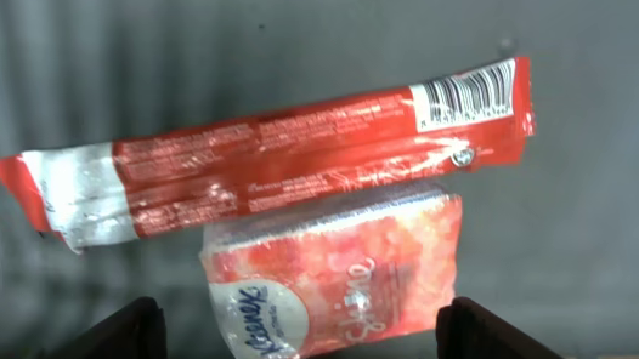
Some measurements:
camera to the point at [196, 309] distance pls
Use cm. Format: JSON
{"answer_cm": 13.9}

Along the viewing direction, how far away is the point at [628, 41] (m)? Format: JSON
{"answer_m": 0.126}

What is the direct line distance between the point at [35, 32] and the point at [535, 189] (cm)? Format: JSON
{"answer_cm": 16.3}

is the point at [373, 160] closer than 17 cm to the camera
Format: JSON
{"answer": true}

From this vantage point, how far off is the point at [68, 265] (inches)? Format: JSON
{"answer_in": 4.9}

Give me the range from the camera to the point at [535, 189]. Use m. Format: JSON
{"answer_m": 0.145}

